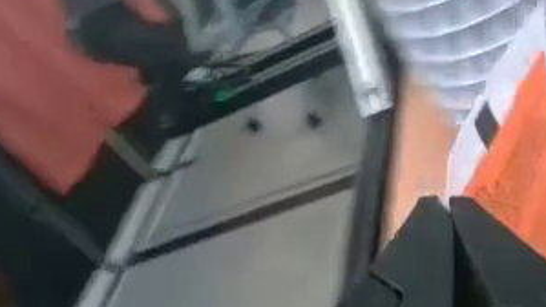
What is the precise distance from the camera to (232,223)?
2231 millimetres

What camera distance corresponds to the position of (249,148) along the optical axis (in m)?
2.616

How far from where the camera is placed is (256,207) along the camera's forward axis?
2.206 meters

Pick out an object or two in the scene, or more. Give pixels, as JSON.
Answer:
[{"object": "white-and-orange tea sachet", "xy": [530, 170]}]

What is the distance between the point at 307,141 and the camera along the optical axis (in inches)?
92.59

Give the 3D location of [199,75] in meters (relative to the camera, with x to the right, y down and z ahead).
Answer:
(-0.074, -0.083, 0.660)

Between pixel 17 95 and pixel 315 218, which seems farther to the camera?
pixel 17 95

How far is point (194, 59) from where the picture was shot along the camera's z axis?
0.659 m

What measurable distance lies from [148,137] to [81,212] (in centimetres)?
60.3

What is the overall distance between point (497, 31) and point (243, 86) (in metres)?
0.376

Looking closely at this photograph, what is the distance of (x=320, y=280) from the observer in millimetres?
1687

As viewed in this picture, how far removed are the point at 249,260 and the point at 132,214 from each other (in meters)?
0.966

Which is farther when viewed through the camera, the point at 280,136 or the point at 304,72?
the point at 280,136

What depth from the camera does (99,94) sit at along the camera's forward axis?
2871 millimetres

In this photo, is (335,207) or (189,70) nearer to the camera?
(189,70)

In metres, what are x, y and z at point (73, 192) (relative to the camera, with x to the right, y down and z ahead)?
(-0.771, 0.153, 2.590)

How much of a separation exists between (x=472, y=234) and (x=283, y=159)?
89.39 inches

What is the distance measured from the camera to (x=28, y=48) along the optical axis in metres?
2.607
